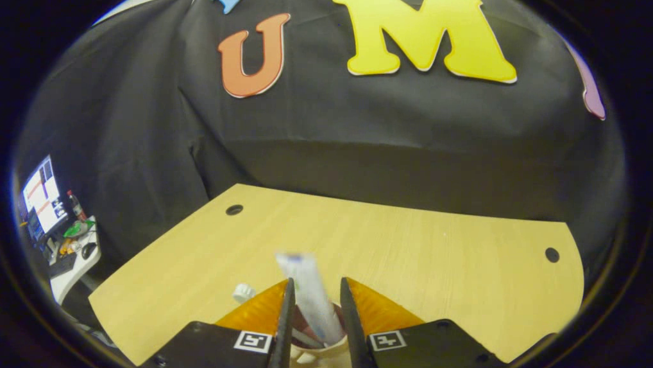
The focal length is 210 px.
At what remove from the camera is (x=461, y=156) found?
1.162 ft

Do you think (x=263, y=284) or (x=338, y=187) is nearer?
(x=263, y=284)

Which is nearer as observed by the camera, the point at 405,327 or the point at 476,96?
the point at 405,327

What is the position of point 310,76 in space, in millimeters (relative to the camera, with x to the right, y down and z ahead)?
(-35, -298, 440)

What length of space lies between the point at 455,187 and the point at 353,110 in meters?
0.294

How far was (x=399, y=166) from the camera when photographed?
1.424ft

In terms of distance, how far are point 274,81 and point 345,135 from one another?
263mm

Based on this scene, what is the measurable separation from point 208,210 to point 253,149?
0.829ft

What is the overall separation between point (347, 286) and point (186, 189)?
85.1cm

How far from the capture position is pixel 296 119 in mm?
498

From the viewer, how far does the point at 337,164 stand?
50.2cm

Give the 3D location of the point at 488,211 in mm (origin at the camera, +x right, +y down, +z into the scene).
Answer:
(377, 67, 367)

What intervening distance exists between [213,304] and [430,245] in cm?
40.8

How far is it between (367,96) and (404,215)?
0.306m

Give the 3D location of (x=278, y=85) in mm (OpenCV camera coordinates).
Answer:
(-123, -299, 481)

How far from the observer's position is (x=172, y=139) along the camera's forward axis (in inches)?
26.61

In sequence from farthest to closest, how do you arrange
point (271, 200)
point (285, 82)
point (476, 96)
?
1. point (271, 200)
2. point (285, 82)
3. point (476, 96)

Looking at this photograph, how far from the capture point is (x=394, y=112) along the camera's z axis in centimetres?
39.0

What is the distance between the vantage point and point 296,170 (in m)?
0.559

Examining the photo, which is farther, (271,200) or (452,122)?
(271,200)

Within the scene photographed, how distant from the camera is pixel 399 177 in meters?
0.446

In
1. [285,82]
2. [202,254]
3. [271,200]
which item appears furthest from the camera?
[271,200]

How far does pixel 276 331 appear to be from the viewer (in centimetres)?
7.0
